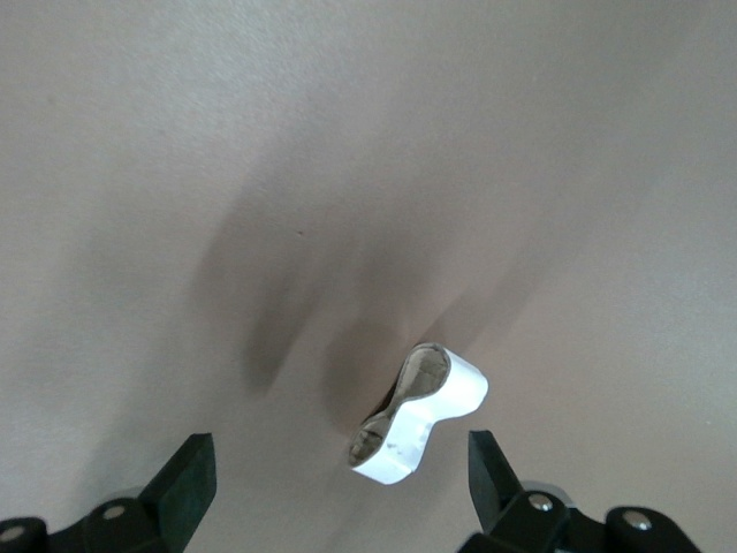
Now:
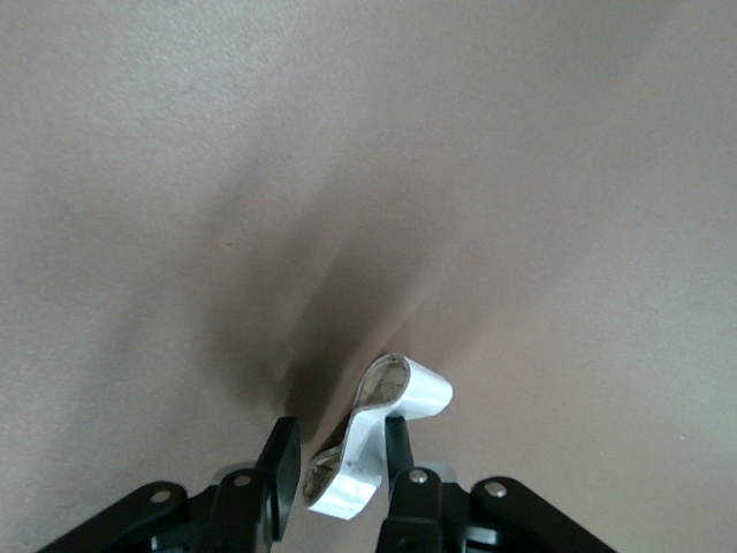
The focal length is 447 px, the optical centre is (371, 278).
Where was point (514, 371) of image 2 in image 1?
[546, 352]
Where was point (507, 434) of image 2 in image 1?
[539, 411]
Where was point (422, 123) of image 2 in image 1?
[466, 128]
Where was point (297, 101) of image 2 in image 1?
[360, 111]
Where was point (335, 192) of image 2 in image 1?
[391, 189]
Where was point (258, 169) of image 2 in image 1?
[326, 169]
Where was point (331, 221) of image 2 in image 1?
[386, 214]
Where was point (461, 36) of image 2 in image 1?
[501, 52]
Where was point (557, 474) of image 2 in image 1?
[587, 451]
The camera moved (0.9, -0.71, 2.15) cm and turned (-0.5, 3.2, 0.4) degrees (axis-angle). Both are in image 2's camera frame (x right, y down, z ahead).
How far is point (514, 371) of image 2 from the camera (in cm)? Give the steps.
Match in image 1: (546, 352)
Lens distortion: small
Corrected for the turn = (546, 352) rotated by (0.5, -3.2, -0.4) degrees = (518, 345)
Disparity in y = 345 − 371 = -26 px
Pixels from centre = 345 − 278 = 67 px
Depth = (focal length × move down − pixels from centre × move ahead) / disparity = (447 × (-0.71) − 67 × 2.15) / (-26) = (-317.37 − 144.05) / (-26) = -461.42 / (-26) = 17.7 cm
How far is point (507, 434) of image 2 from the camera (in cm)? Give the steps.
Match in image 1: (539, 411)
Lens distortion: small
Corrected for the turn = (539, 411) rotated by (0.5, -3.2, -0.4) degrees = (512, 403)
Disparity in y = 403 − 434 = -31 px
Pixels from centre = 403 − 278 = 125 px
Depth = (focal length × move down − pixels from centre × move ahead) / disparity = (447 × (-0.71) − 125 × 2.15) / (-31) = (-317.37 − 268.75) / (-31) = -586.12 / (-31) = 18.9 cm
